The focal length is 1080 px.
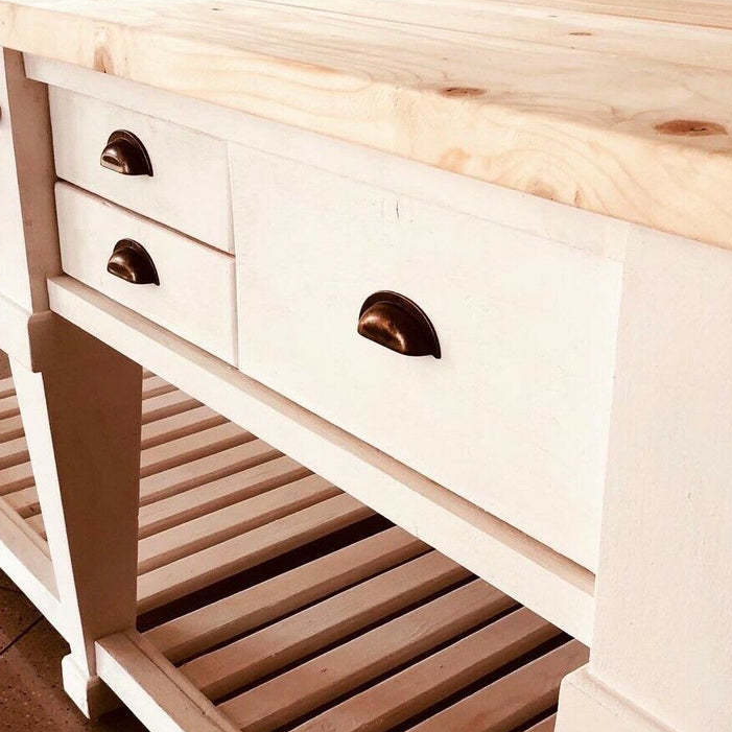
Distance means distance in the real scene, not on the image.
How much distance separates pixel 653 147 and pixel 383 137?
17cm

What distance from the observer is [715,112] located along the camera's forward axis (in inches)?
19.6

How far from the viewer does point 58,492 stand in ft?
4.07

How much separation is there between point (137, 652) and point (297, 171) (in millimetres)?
830

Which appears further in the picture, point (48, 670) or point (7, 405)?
point (7, 405)

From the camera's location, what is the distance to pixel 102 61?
78 centimetres

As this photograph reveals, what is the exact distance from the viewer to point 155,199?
34.7 inches

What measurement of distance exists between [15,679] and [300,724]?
0.41 m

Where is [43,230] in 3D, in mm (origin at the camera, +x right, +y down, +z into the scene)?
(-317, -133, 1055)

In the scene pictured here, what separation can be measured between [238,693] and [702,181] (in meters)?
1.12

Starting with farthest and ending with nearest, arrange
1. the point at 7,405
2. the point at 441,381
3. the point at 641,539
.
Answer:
the point at 7,405, the point at 441,381, the point at 641,539

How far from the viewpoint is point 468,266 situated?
60 centimetres

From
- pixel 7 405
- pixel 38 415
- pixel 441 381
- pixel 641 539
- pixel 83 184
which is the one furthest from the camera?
pixel 7 405

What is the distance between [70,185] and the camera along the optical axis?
1022 mm

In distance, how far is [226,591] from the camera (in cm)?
159

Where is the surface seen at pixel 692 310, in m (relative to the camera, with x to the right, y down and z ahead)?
(0.14, -0.02, 0.47)

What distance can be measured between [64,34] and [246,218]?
208mm

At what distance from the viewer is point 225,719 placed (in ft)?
4.08

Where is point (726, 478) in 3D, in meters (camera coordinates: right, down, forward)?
(0.16, 0.05, 0.47)

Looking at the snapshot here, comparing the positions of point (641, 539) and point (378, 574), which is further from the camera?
point (378, 574)

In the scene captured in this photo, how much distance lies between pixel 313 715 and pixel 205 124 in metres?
0.81

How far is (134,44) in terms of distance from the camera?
0.74 metres

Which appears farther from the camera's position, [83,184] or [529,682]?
[529,682]
